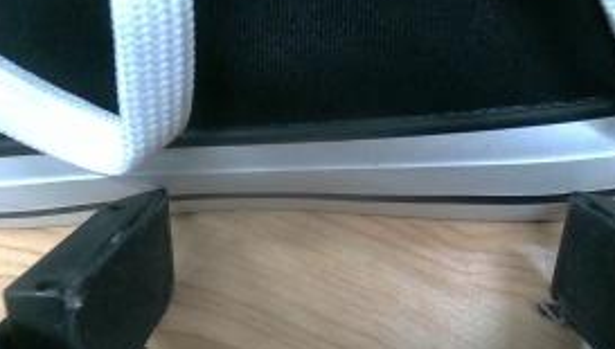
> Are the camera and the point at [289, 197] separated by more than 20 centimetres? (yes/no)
no
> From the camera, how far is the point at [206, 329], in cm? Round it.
10 centimetres
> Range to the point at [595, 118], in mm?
86 millimetres
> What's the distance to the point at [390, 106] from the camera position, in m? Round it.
0.08 metres
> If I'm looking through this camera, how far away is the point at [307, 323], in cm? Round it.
10 centimetres
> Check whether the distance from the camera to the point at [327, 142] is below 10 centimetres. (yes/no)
yes
